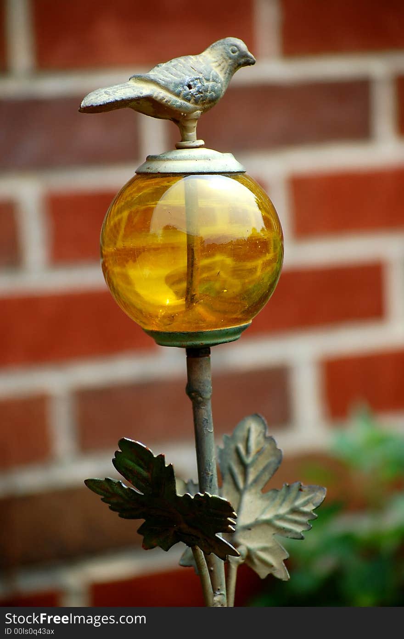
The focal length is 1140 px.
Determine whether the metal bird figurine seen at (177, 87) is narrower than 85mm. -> yep
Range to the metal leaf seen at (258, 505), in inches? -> 26.4in
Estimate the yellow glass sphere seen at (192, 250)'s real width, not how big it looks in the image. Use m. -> 0.095m
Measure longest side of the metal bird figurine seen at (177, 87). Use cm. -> 9.7cm
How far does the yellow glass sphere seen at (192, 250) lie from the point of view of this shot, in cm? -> 58.8cm
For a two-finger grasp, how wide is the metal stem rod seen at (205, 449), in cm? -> 1.1cm
